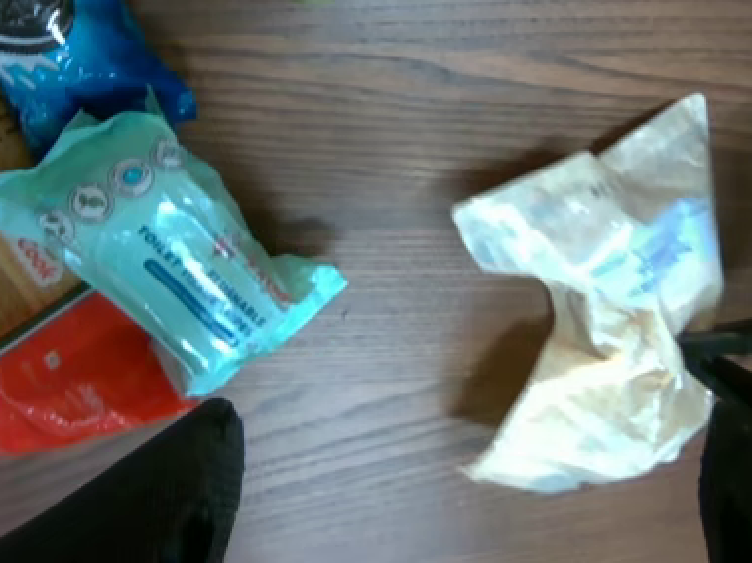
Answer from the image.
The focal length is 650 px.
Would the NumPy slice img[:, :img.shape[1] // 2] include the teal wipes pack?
Yes
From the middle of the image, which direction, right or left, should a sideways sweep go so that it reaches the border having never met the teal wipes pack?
Right
